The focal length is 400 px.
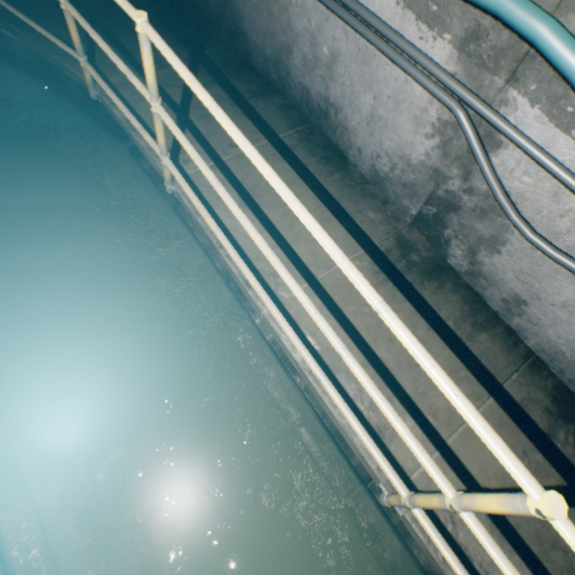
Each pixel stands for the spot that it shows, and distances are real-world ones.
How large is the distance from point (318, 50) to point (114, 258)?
2.53 m

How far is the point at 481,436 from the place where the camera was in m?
1.23

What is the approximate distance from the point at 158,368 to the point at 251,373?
0.76 metres

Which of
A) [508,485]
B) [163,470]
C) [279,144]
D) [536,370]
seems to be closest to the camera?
[508,485]

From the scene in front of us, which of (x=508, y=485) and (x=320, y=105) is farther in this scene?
(x=320, y=105)

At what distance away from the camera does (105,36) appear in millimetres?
3581

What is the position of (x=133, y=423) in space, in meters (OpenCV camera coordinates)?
(-1.16, 1.00, 3.17)

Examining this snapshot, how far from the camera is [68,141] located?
4.21 metres

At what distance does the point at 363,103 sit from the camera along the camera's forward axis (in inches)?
112

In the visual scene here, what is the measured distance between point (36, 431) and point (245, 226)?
2334 millimetres

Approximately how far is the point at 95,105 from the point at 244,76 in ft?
5.53

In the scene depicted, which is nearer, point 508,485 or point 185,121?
point 508,485

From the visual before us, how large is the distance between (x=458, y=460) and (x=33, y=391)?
9.87 ft

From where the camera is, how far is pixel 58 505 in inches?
114

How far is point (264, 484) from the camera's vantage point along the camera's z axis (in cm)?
312

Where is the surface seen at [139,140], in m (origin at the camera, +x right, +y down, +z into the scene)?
(-1.18, -1.18, 3.09)

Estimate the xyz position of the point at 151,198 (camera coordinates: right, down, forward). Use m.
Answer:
(-1.34, -0.90, 3.89)

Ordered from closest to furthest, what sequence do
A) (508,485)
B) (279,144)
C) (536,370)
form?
(508,485)
(536,370)
(279,144)

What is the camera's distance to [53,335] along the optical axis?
3.35 metres

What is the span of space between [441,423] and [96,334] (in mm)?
2702

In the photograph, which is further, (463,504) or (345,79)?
(345,79)

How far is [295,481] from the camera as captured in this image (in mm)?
3151

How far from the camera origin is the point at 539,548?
2.26m
